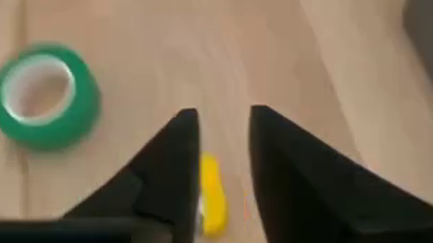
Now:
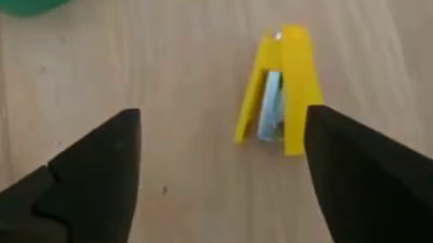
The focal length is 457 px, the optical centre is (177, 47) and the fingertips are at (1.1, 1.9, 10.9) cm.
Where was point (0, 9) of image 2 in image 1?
[31, 147]
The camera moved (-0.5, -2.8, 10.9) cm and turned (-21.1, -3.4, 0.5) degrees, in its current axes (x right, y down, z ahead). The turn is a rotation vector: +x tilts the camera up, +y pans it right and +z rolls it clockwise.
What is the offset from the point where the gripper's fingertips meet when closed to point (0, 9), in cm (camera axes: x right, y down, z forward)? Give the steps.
Match in image 1: (31, 147)
Lens distortion: small
Corrected for the turn = (31, 147) rotated by (21.1, 3.4, -0.5) degrees = (62, -23)
Disparity in x = 62 - 0 = 62 px
Pixels from centre = 62 - 177 = -115 px
Depth = (focal length * move right - pixels from centre * move ahead) / disparity = (457 * (-0.5) - (-115) * 10.9) / 62 = (-228.5 - (-1253.5)) / 62 = 1025 / 62 = 16.5 cm
Right of the camera = (x - centre x) * depth / focal length = (0 - 177) * 16.5 / 457 = -6.4 cm
Down from the camera = (y - centre y) * depth / focal length = (9 - 47) * 16.5 / 457 = -1.4 cm
Offset = (right, down, depth) - fingertips = (-6.4, -1.4, 16.5) - (1.1, 1.9, 10.9) = (-7.5, -3.3, 5.6) cm
Between the fingers? no
